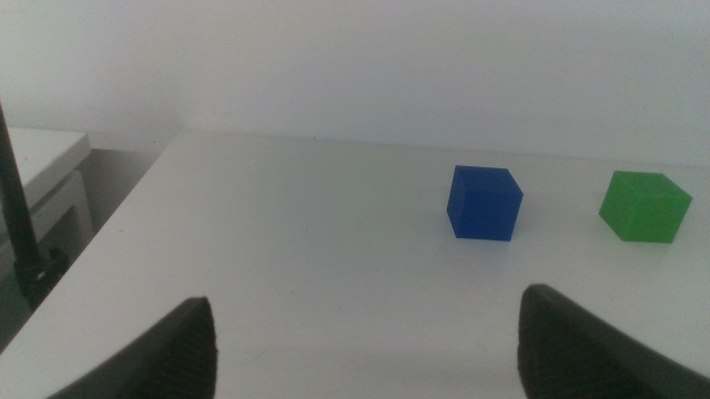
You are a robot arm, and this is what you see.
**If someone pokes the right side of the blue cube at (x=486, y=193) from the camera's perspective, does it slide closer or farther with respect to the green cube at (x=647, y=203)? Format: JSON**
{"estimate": "farther"}

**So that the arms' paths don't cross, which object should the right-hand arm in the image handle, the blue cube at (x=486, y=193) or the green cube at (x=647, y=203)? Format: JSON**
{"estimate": "the green cube"}

